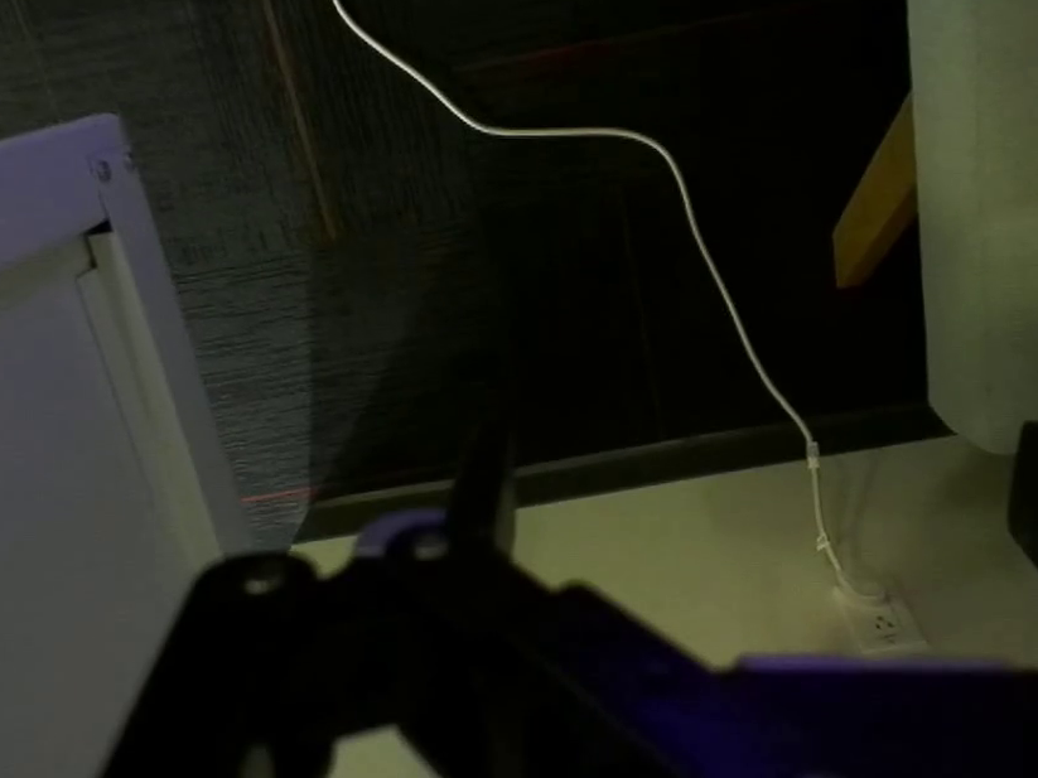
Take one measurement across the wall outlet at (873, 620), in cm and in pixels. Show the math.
Physical size ≈ 7.1 cm
Edge pixels: (850, 631), (907, 606)
Apparent size = √((907 - 850)² + (631 - 606)²) = 62 px
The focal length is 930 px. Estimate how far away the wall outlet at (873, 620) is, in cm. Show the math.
Distance = focal length · physical size / apparent size = 930 · 7.1 / 62 = 106.5 cm
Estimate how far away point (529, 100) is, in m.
1.253
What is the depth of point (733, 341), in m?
1.378
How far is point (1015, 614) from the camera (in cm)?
97.6
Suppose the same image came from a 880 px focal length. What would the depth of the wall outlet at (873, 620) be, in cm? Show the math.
Distance = focal length · physical size / apparent size = 880 · 7.1 / 62 = 100.8 cm
